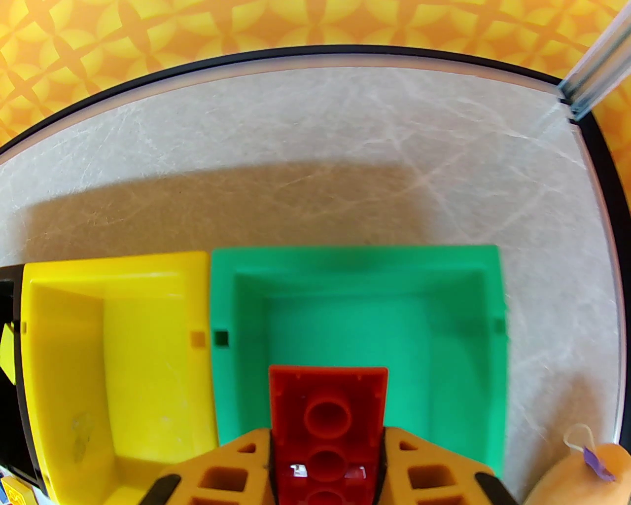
how far the bench at pixel (x=345, y=148) from the surface at (x=299, y=426) 0.189 metres
in the picture how much farther away the surface at (x=143, y=186) is than the red lego at pixel (x=327, y=394) 0.137 metres
Quick one: depth of the bench at pixel (x=345, y=148)? 0.218 metres
From where the camera sits, does the surface at (x=64, y=306) lie nearer than the surface at (x=299, y=426)? no
